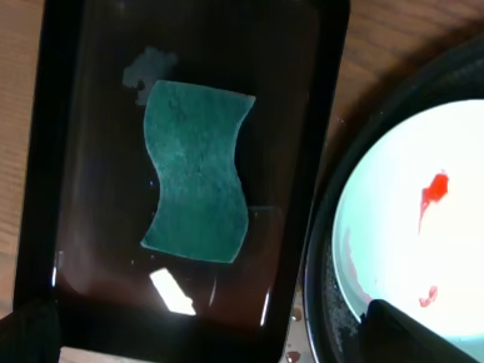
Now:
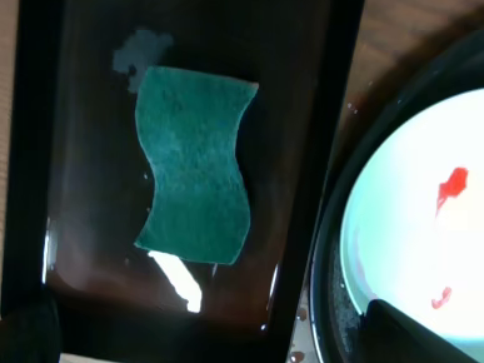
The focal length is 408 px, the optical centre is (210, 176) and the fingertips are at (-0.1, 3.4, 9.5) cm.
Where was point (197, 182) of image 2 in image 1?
[200, 186]
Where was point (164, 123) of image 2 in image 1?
[170, 131]
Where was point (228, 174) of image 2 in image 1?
[227, 179]
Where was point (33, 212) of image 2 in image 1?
[46, 215]
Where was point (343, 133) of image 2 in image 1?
[331, 143]
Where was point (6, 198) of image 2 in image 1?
[23, 202]
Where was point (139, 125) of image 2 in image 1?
[147, 134]
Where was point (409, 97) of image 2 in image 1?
[391, 109]
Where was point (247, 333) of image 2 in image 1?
[244, 332]
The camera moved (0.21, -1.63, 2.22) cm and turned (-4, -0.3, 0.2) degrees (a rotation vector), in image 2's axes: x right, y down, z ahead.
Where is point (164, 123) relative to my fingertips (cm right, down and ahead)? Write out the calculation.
Same point in image 1: (170, 131)
Lens distortion: small
Corrected for the turn = (170, 131) rotated by (4, 0.3, -0.2) degrees = (172, 102)
Disparity in y = 102 - 123 = -21 px
Pixels from centre = 102 - 176 = -74 px
Depth = (focal length × move down - pixels from centre × move ahead) / disparity = (408 × (-1.63) - (-74) × 2.22) / (-21) = (-665.04 - (-164.28)) / (-21) = -500.76 / (-21) = 23.8 cm
Right of the camera = (x - centre x) × depth / focal length = (164 - 210) × 23.8 / 408 = -2.7 cm
Down from the camera = (y - centre y) × depth / focal length = (123 - 176) × 23.8 / 408 = -3.1 cm
Offset = (right, down, depth) - fingertips = (-2.7, -3.1, 23.8) - (-0.1, 3.4, 9.5) = (-2.6, -6.5, 14.3) cm
Between the fingers? no
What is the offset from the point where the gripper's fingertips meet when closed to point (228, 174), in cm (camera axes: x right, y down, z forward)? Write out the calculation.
Same point in image 1: (227, 179)
Lens distortion: small
Corrected for the turn = (227, 179) rotated by (4, 0.3, -0.2) degrees = (229, 150)
Disparity in y = 150 - 174 = -24 px
Pixels from centre = 150 - 176 = -26 px
Depth = (focal length × move down - pixels from centre × move ahead) / disparity = (408 × (-1.63) - (-26) × 2.22) / (-24) = (-665.04 - (-57.72)) / (-24) = -607.32 / (-24) = 25.3 cm
Right of the camera = (x - centre x) × depth / focal length = (228 - 210) × 25.3 / 408 = 1.1 cm
Down from the camera = (y - centre y) × depth / focal length = (174 - 176) × 25.3 / 408 = -0.1 cm
Offset = (right, down, depth) - fingertips = (1.1, -0.1, 25.3) - (-0.1, 3.4, 9.5) = (1.2, -3.5, 15.8) cm
Between the fingers? no
